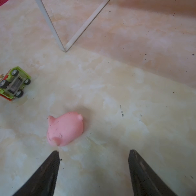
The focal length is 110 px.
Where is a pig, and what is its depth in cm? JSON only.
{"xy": [65, 129], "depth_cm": 12.5}
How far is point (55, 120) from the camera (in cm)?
13.2
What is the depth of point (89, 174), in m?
0.121
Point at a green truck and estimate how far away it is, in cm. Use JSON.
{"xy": [10, 84], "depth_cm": 17.0}
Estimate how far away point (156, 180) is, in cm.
6.8
